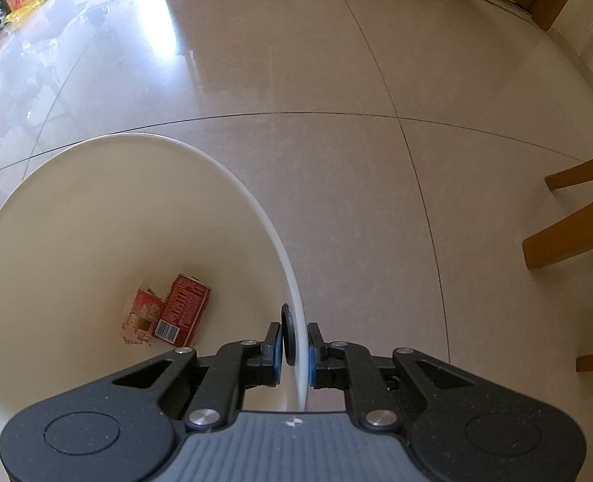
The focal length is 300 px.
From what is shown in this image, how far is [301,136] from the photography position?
514 millimetres

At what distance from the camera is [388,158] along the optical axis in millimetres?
517

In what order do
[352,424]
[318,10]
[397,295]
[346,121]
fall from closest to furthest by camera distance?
[352,424] → [397,295] → [346,121] → [318,10]

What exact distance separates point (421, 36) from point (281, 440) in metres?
0.98

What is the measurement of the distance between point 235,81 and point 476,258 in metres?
0.57

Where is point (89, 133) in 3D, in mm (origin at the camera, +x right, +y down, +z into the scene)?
(-424, -231, 485)

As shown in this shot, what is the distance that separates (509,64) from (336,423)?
121.6cm

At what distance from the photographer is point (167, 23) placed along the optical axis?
60.8 centimetres

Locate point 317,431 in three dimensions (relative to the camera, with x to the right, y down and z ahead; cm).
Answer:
(0.4, 3.8, 5.2)

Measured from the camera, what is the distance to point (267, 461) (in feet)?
0.14

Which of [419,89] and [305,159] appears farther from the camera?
[419,89]

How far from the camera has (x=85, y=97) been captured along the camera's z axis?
51.4cm

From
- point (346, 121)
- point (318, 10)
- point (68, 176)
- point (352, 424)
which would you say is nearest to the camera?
point (352, 424)

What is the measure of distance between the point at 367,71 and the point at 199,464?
2.343 ft

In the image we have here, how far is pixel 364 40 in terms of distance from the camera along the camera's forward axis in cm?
63.3

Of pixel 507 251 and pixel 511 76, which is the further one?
pixel 511 76

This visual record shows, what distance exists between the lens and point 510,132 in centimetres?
59.3

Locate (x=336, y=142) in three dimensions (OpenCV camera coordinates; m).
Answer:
(0.072, -0.177, 0.517)

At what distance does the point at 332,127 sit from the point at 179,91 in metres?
0.32

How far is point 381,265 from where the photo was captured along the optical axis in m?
0.46

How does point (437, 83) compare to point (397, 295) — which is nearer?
point (397, 295)

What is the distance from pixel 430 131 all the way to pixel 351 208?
0.27 m

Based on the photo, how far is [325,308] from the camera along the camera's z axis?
431 mm
